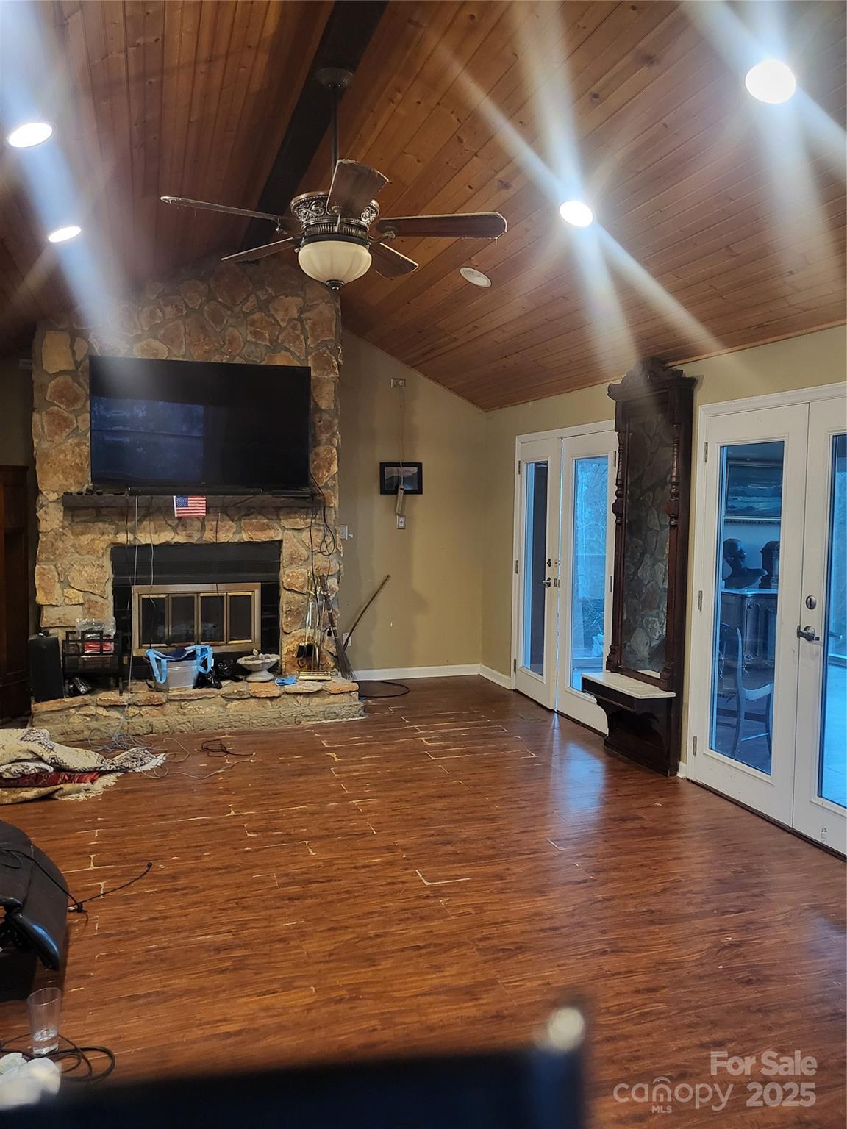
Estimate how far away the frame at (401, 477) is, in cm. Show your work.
Endpoints: (379, 478), (422, 478)
True size ≈ 38.3 cm
Apparent size = 422 − 379 = 43 px
Focal length ≈ 850 px
Depth = focal length × true size ÷ apparent size = 850 × 38.3 ÷ 43 = 757.1 cm
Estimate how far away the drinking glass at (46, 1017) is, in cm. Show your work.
Endpoints: (44, 988), (44, 1056)
True size ≈ 20.0 cm
Apparent size = 1056 − 988 = 68 px
Depth = focal length × true size ÷ apparent size = 850 × 20.0 ÷ 68 = 250.0 cm
